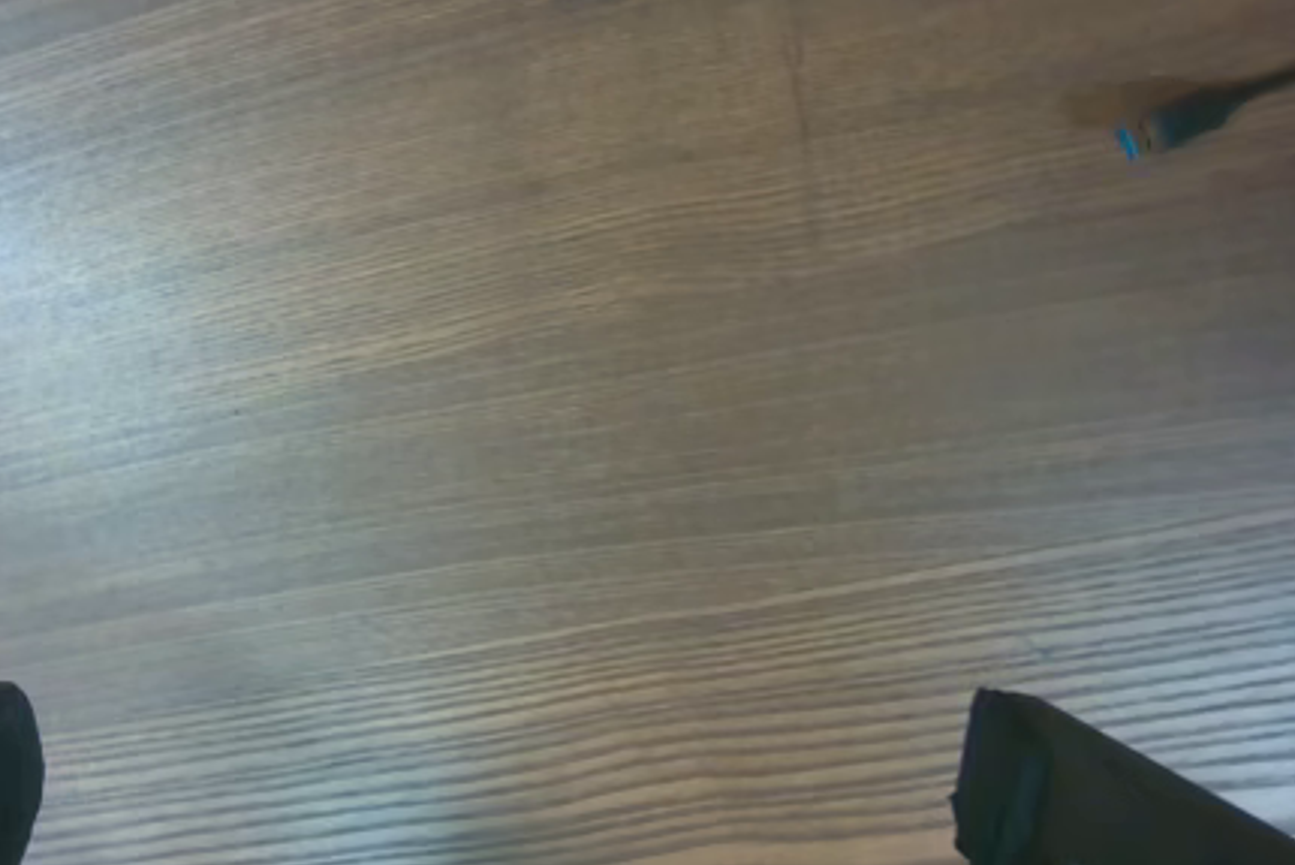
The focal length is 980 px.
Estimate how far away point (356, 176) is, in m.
0.374
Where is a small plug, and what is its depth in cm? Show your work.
Position in the image: (1197, 113)
Edges: (1123, 149), (1236, 93)
Apparent size = sqrt((1236 - 1123)^2 + (149 - 93)^2) = 126 px
Physical size ≈ 4.1 cm
Depth = focal length * physical size / apparent size = 980 * 4.1 / 126 = 31.9 cm
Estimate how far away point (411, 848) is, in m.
0.416
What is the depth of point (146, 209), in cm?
38.8
